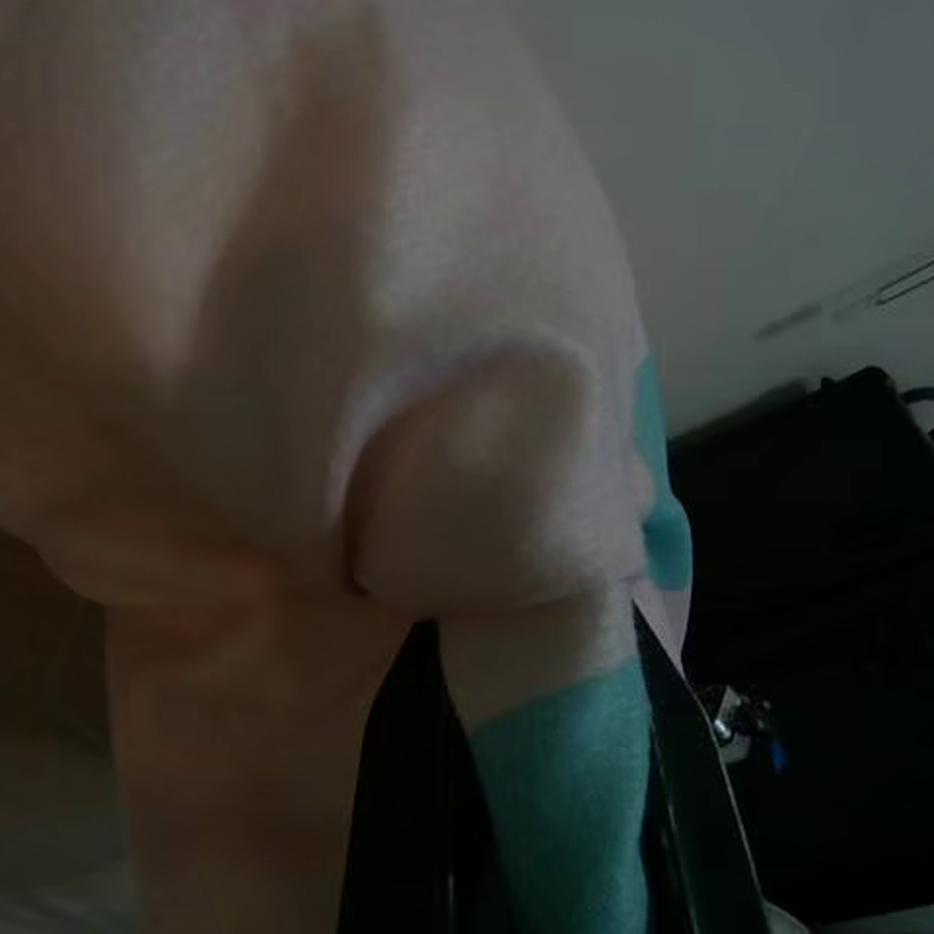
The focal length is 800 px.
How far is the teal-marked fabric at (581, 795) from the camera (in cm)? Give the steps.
True size ≈ 1.3 cm
Edges: (487, 795), (645, 795)
Size in pixels = 645 - 487 = 158 px
Depth = focal length × true size / size in pixels = 800 × 1.3 / 158 = 6.6 cm
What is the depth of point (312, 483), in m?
0.075
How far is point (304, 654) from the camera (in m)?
0.101
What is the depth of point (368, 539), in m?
0.077
